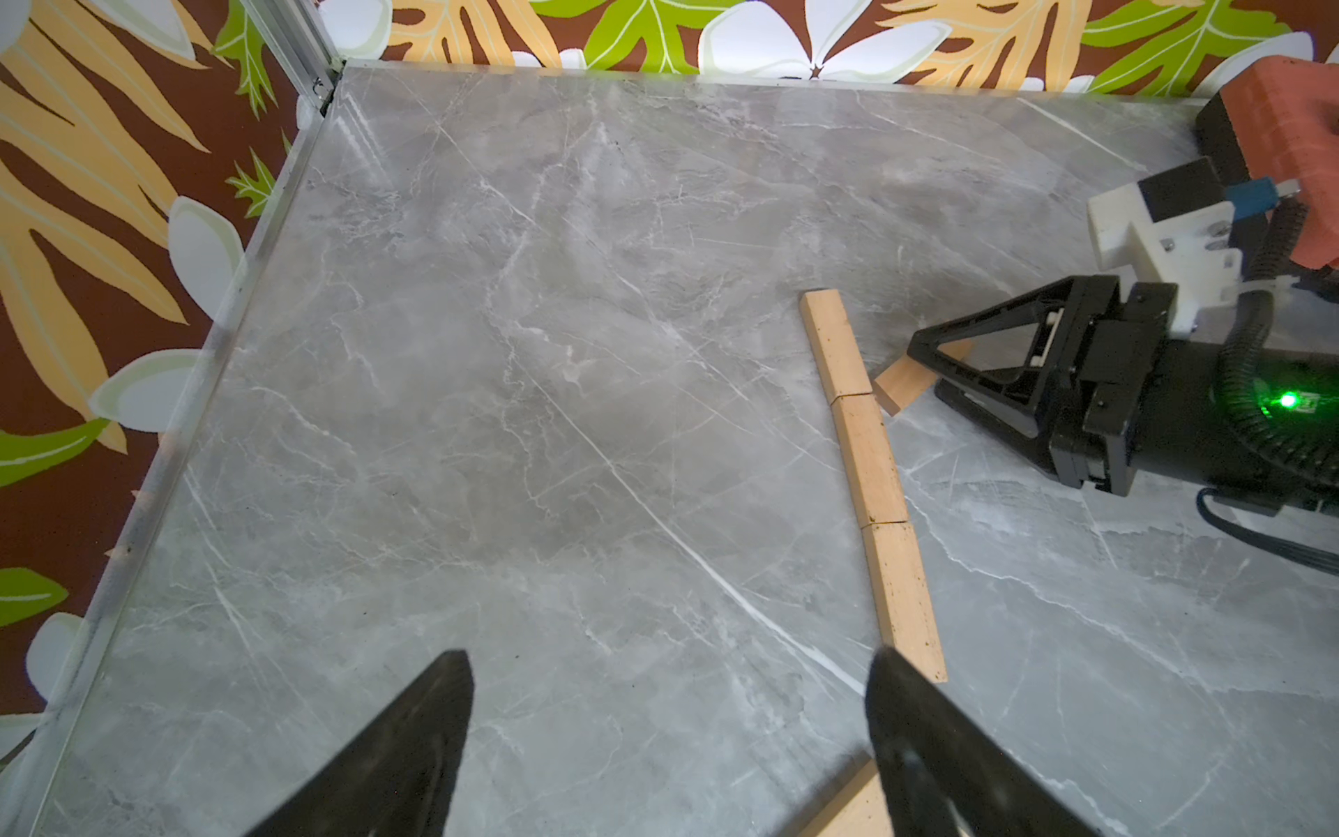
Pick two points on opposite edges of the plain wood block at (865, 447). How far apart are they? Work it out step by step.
Physical span ≈ 7.4 cm
Endpoints: (854, 395), (883, 522)
Span in the image = √((883 - 854)² + (522 - 395)²) = 130 px
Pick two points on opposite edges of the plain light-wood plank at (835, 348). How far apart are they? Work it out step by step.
Physical span ≈ 7.3 cm
Endpoints: (818, 291), (849, 395)
Span in the image = √((849 - 818)² + (395 - 291)²) = 109 px
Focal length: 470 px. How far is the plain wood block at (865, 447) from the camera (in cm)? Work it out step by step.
Distance = focal length · physical span / span in the image = 470 · 7.4 / 130 = 26.8 cm
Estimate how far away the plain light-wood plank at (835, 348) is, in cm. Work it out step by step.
Distance = focal length · physical span / span in the image = 470 · 7.3 / 109 = 31.5 cm
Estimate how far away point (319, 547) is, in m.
0.264
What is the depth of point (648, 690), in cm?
24.3
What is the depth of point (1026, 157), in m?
0.409
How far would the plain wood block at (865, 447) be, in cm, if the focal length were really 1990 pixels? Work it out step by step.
Distance = focal length · physical span / span in the image = 1990 · 7.4 / 130 = 113.3 cm
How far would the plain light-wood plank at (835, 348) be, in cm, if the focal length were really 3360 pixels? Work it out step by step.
Distance = focal length · physical span / span in the image = 3360 · 7.3 / 109 = 225.0 cm
